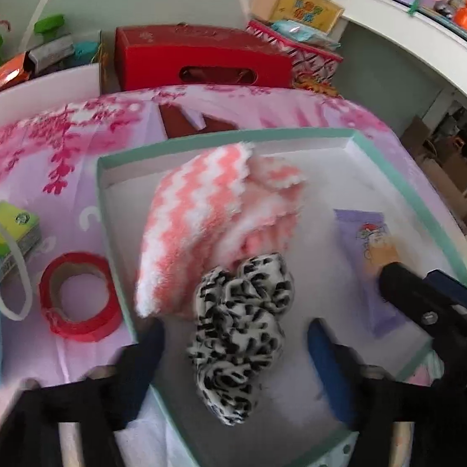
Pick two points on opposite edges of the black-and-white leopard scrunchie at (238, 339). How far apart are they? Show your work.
Real size ≈ 4.0 cm
Edges: (197, 327), (282, 345)
Size in pixels = √((282 - 197)² + (345 - 327)²) = 87 px
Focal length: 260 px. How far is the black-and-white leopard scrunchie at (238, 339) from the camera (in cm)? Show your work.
Depth = focal length × real size / size in pixels = 260 × 4.0 / 87 = 12.0 cm
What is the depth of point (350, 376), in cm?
7.4
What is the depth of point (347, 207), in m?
0.226
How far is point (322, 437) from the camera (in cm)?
12.4
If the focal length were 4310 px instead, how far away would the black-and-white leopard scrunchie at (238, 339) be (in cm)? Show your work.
Depth = focal length × real size / size in pixels = 4310 × 4.0 / 87 = 198.2 cm
